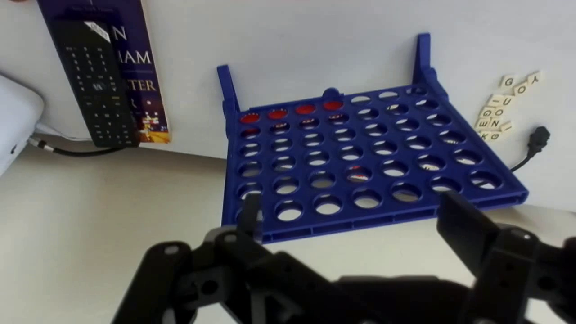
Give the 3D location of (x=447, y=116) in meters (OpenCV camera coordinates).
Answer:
(0.174, -0.053, 0.365)

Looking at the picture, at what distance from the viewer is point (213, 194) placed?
53.3 centimetres

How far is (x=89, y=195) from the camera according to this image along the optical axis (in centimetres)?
48.0

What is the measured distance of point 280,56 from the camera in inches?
16.91

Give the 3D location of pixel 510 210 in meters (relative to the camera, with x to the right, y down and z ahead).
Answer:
(0.453, 0.096, 0.680)

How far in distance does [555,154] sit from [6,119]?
0.821 m

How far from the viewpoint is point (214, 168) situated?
0.566 metres

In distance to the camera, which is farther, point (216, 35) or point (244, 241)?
point (216, 35)

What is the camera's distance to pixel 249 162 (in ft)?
1.178

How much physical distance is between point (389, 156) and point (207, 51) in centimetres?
25.9

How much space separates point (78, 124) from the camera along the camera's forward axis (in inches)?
18.00

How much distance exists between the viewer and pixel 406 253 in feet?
1.837

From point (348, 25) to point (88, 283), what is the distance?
45.2cm

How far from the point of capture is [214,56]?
0.422 meters

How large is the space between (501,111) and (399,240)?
264 mm

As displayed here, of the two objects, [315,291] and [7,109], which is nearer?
[315,291]

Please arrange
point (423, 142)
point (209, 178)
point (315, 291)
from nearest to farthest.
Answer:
point (315, 291)
point (423, 142)
point (209, 178)
